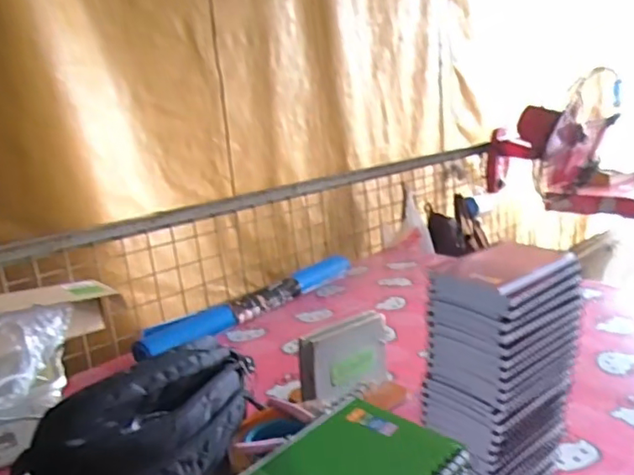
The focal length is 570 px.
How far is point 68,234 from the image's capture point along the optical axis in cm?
106.9

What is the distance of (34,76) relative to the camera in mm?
1072

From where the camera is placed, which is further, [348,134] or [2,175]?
[348,134]

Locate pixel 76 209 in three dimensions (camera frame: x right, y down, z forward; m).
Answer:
(-0.489, -0.057, 1.160)

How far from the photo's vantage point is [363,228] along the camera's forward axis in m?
1.649

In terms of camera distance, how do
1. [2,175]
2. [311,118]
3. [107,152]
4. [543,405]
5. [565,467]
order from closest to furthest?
[543,405] < [565,467] < [2,175] < [107,152] < [311,118]

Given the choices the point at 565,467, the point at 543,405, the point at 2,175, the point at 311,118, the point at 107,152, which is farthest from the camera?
the point at 311,118

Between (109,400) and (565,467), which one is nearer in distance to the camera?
(109,400)

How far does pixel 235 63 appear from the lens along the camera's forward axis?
4.830 ft

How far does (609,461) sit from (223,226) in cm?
98.3

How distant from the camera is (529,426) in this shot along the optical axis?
1.822ft

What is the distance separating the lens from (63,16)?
1108 mm

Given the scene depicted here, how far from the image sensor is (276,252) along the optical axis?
4.924 feet

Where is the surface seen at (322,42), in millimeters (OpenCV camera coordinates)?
(17, -574, 1667)

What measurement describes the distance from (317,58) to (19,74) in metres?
0.854

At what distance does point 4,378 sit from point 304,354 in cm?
38.4

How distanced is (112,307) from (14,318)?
13.50 inches

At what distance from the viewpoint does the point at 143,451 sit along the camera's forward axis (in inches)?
22.74

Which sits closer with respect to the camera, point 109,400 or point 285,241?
point 109,400

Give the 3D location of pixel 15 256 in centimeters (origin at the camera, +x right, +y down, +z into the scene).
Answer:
(-52.9, 3.3, 100.1)

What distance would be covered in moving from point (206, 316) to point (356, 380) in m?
0.407

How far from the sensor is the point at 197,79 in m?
1.397

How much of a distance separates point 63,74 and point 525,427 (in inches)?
40.53
